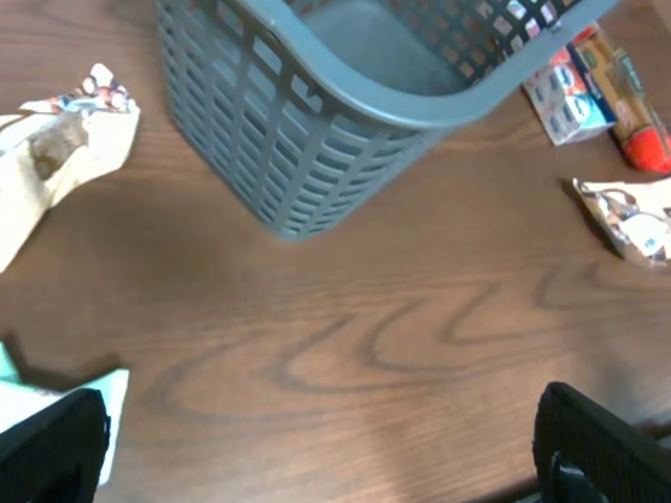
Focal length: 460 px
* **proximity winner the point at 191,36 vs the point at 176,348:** point at 191,36
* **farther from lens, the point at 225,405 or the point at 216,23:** point at 225,405
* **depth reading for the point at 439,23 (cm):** 61
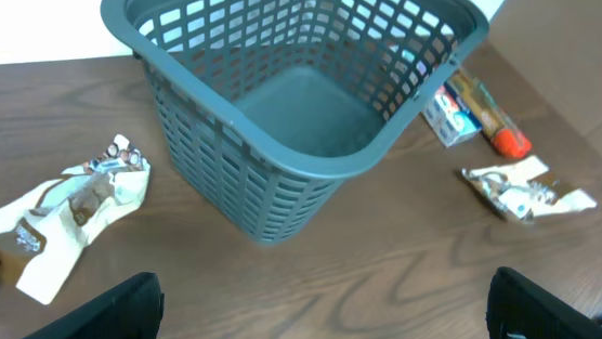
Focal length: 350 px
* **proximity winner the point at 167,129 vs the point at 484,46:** point at 167,129
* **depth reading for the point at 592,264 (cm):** 64
